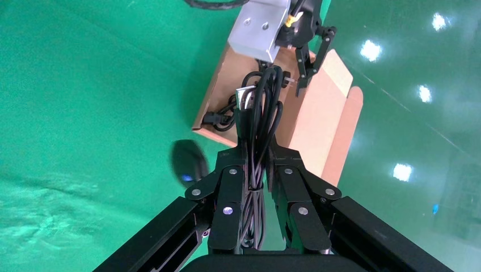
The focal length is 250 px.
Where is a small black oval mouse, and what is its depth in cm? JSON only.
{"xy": [189, 161], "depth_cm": 45.5}
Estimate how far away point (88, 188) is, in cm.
38.4
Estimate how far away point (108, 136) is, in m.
0.393
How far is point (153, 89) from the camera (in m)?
0.421
